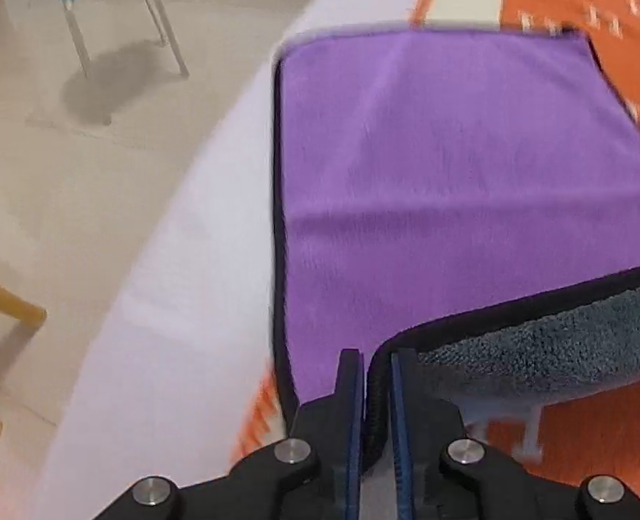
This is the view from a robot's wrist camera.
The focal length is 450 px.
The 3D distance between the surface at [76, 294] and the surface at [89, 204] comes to 0.274 m.
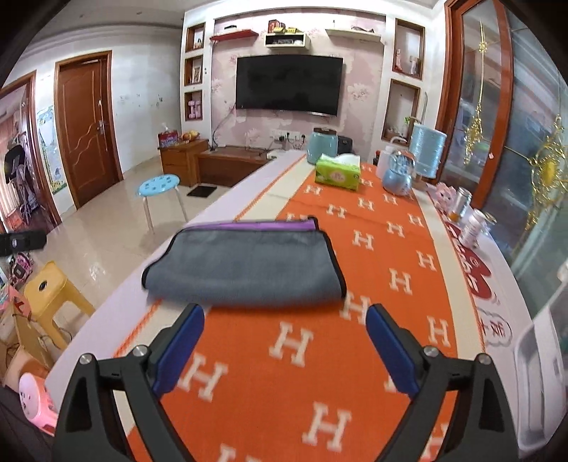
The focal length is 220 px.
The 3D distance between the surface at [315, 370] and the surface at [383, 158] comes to 0.741 m.
